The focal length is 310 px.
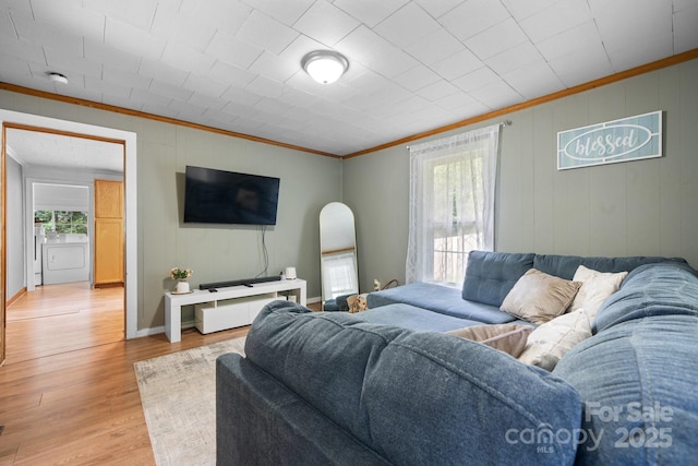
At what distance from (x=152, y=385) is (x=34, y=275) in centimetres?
603

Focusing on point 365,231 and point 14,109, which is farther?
point 365,231

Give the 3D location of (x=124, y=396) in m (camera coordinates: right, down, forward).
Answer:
(-1.61, 1.17, 2.20)

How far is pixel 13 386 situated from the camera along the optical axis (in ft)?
7.60

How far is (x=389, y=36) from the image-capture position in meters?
2.05

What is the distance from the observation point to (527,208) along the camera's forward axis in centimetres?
315

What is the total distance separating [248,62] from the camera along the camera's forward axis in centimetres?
237

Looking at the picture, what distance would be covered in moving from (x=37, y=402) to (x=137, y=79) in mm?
2563

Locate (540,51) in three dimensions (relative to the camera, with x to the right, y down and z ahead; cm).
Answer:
(139, -132, 223)

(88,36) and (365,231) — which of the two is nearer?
(88,36)

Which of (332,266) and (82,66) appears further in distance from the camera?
(332,266)

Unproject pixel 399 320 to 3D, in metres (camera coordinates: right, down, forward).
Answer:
(0.38, 0.65, 2.29)

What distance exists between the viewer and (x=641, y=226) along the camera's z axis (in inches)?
98.8

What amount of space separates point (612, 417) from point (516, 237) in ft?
10.3

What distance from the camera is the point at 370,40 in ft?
6.87

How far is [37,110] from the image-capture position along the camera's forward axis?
2.87 metres

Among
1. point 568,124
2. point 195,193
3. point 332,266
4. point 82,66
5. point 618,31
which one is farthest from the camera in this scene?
point 332,266

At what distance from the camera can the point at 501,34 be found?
6.66 feet

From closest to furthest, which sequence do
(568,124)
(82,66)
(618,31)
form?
(618,31) < (82,66) < (568,124)

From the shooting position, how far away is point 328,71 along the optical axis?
2324 mm

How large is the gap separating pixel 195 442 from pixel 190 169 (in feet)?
9.45

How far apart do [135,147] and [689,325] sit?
4257mm

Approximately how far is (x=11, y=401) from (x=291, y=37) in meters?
3.16
